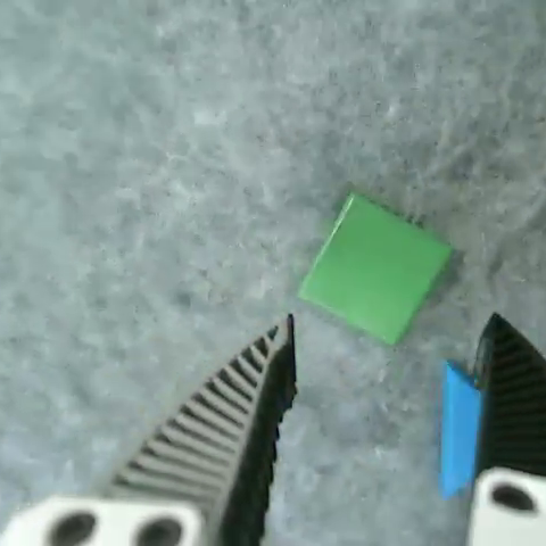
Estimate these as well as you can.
Question: Can the hand, opened 6.9 centimeters, get around the green square?
Answer: Yes.

Question: How far off is the green square from whoever took this picture in cm? Just the number.
Answer: 14.0

